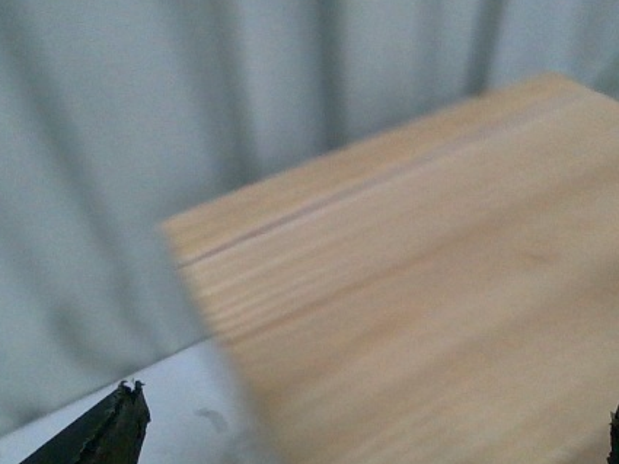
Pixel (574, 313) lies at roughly 11 inches from the camera.
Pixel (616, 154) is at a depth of 15 inches.
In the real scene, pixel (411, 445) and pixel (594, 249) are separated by 6 inches, point to point.
